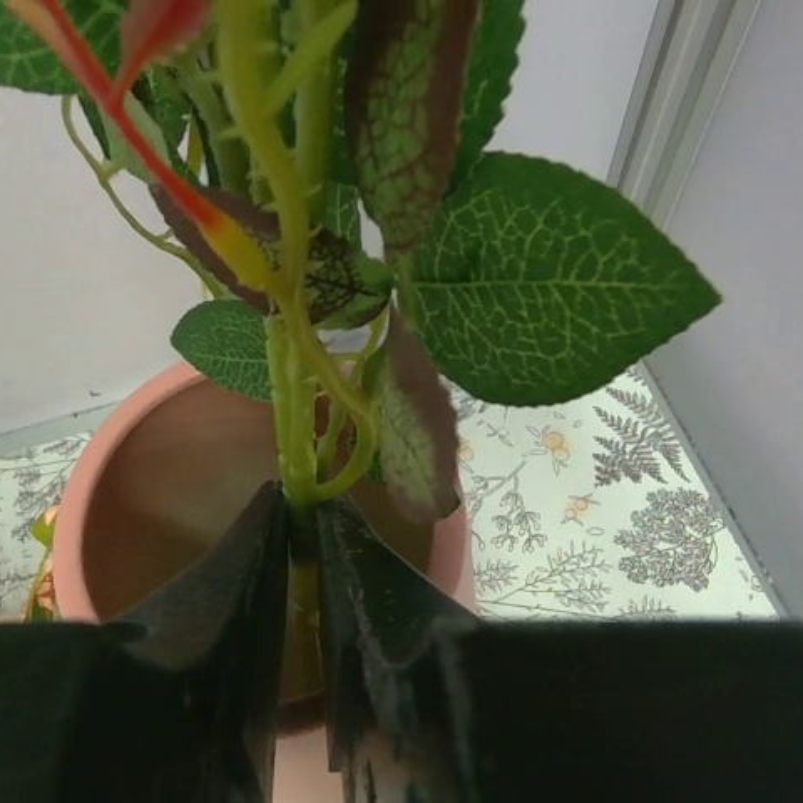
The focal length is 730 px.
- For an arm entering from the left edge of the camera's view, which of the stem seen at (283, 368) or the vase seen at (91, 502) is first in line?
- the vase
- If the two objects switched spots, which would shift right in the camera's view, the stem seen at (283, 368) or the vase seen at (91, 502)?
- the vase
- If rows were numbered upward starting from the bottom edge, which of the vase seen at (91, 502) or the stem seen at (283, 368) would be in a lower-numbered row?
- the vase
